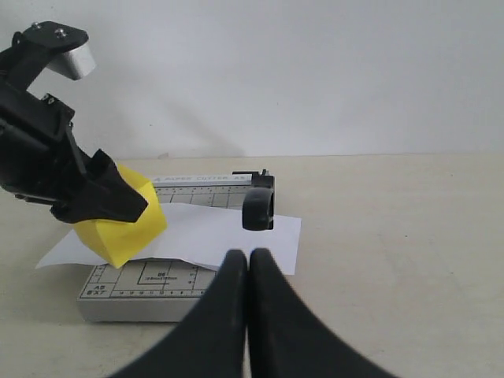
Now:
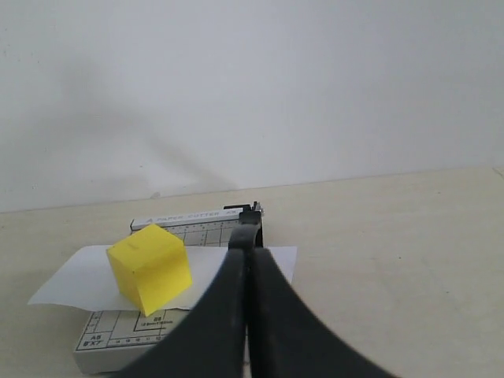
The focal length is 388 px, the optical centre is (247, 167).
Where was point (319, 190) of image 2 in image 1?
[329, 163]
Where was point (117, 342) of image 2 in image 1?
[121, 293]
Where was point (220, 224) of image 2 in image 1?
[228, 188]
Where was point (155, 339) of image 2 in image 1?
[158, 293]
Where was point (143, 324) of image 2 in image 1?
[147, 278]
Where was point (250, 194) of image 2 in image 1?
[259, 162]
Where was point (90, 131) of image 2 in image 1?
[103, 85]
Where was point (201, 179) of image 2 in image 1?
[211, 143]
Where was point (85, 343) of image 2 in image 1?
[88, 292]
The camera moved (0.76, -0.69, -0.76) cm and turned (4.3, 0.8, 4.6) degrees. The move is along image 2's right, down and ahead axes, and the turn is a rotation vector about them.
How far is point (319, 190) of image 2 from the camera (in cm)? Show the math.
Same point in image 1: (329, 163)
Lens distortion: small
With the camera's turn undone = (329, 163) rotated by (-4.3, -0.8, -4.6) degrees = (324, 186)
Shift in x = 324 - 319 = 5 px, too small to triangulate
Depth ≈ 68.4 cm
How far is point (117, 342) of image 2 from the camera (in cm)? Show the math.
Same point in image 1: (121, 293)
Lens distortion: small
With the camera's turn undone = (121, 293) rotated by (-4.3, -0.8, -4.6) degrees = (123, 337)
Shift in x = 123 - 117 = 6 px, too small to triangulate
Depth ≈ 39.3 cm
